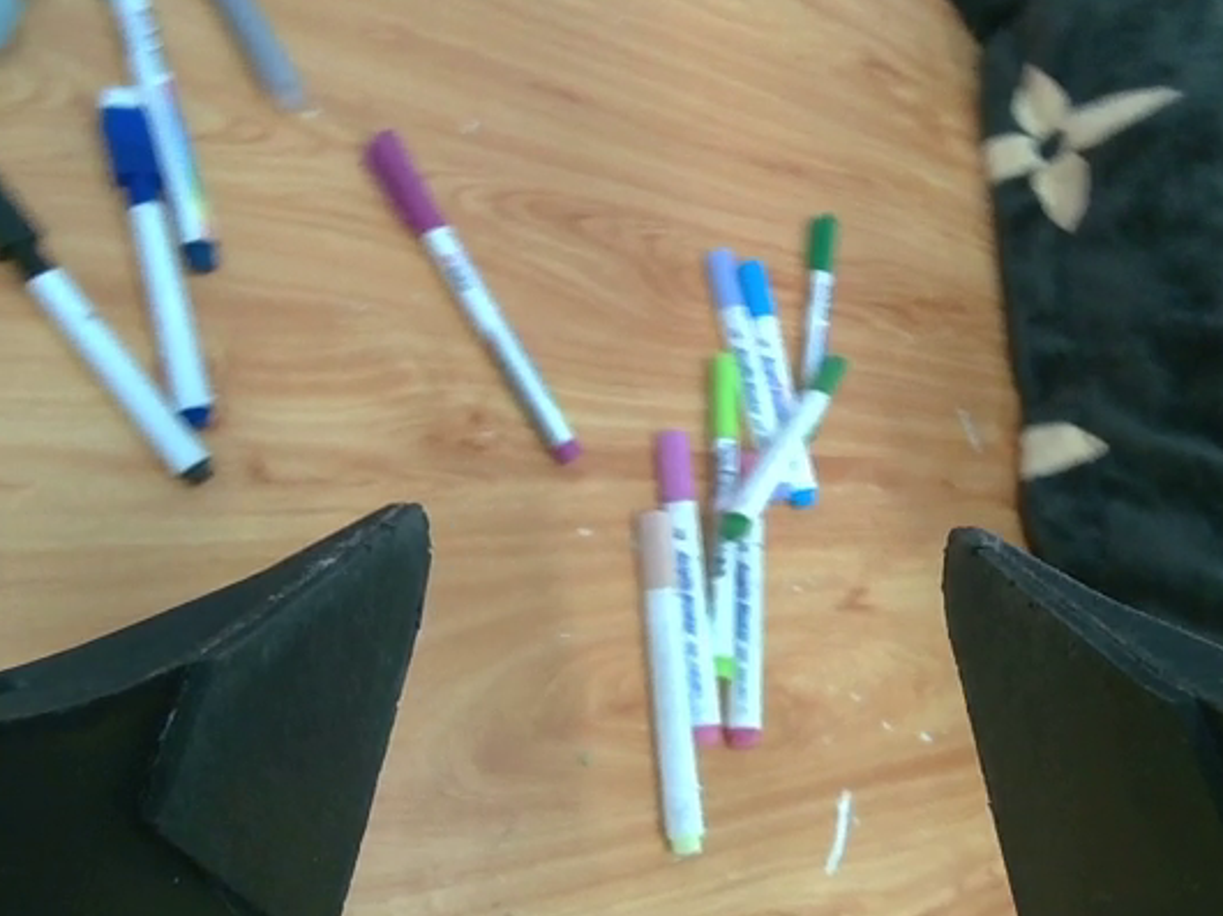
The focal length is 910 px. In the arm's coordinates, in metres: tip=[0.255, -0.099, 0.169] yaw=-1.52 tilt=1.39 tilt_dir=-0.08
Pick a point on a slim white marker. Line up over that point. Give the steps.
Slim white marker: at (684, 822)
Spot straight below the gripper: (357, 685)
Offset right in the image ≈ 0.119 m
Offset up in the image ≈ -0.032 m
Image right, in the arm's axes = (cos(yaw), sin(yaw)) = (cos(-1.52), sin(-1.52)) = (0.051, -0.999)
Image up, in the arm's axes = (-sin(yaw), cos(yaw)) = (0.999, 0.051)
Move = offset right * image right + offset up * image up = 0.119 * (0.051, -0.999) + (-0.032) * (0.999, 0.051) = (-0.026, -0.121) m
Goal = tip + move = (0.255, -0.099) + (-0.026, -0.121) = (0.229, -0.220) m
Length of the move = sqrt((-0.026)^2 + (-0.121)^2) = 0.124 m
Lined up before moving (within 0.02 m)? 0.124 >= 0.02, so no
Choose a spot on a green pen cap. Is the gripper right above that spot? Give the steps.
Green pen cap: at (725, 384)
Spot straight below the gripper: (357, 685)
Offset right in the image ≈ 0.133 m
Offset up in the image ≈ 0.147 m
Image right, in the arm's axes = (cos(yaw), sin(yaw)) = (cos(-1.52), sin(-1.52)) = (0.051, -0.999)
Image up, in the arm's axes = (-sin(yaw), cos(yaw)) = (0.999, 0.051)
Move = offset right * image right + offset up * image up = 0.133 * (0.051, -0.999) + 0.147 * (0.999, 0.051) = (0.154, -0.125) m
Goal = tip + move = (0.255, -0.099) + (0.154, -0.125) = (0.409, -0.224) m
Length of the move = sqrt(0.154^2 + (-0.125)^2) = 0.198 m
Lined up (within 0.02 m)? 0.198 >= 0.02, so no
